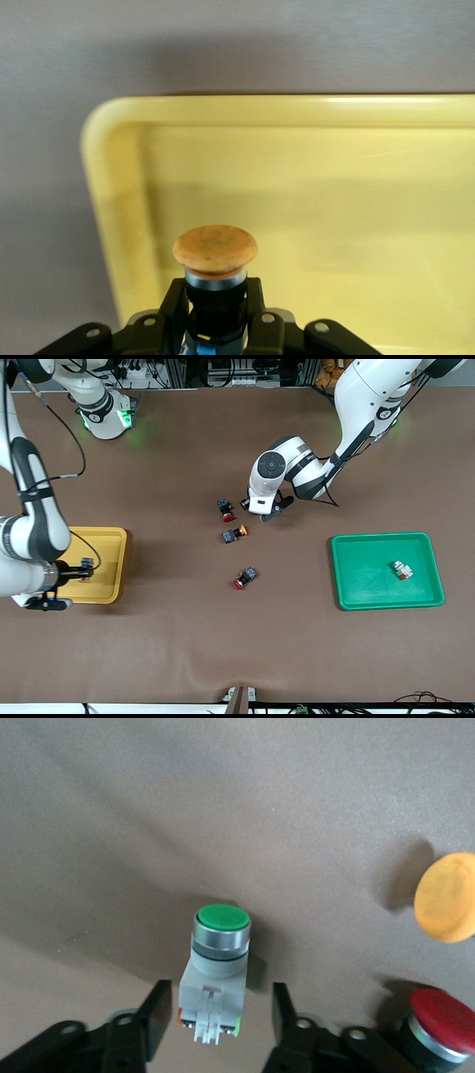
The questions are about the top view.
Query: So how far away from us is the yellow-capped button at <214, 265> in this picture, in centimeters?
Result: around 12.5 centimeters
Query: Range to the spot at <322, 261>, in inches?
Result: around 9.4 inches
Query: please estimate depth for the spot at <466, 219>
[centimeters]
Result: around 21.2 centimeters
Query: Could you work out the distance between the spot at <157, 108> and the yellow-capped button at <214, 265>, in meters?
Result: around 0.104 meters
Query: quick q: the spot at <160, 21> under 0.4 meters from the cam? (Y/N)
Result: Y
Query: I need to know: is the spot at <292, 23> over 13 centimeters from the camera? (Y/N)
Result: Y
